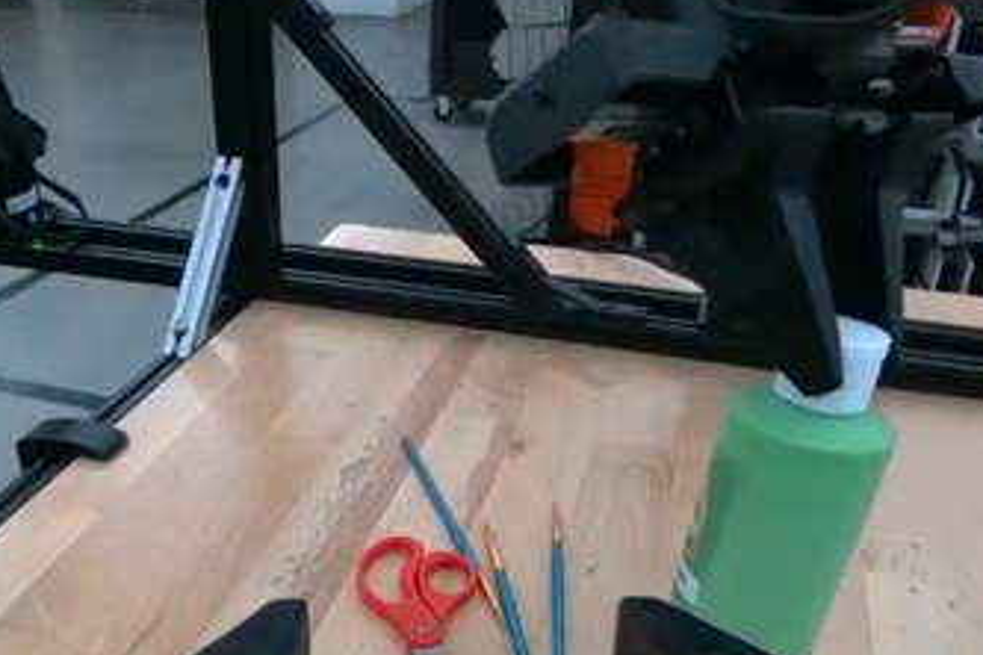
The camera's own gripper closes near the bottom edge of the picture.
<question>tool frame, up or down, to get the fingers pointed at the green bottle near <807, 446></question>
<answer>Down.</answer>
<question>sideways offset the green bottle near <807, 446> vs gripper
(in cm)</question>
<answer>Right by 11.6 cm.</answer>
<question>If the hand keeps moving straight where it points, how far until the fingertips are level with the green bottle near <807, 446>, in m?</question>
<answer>0.162 m.</answer>
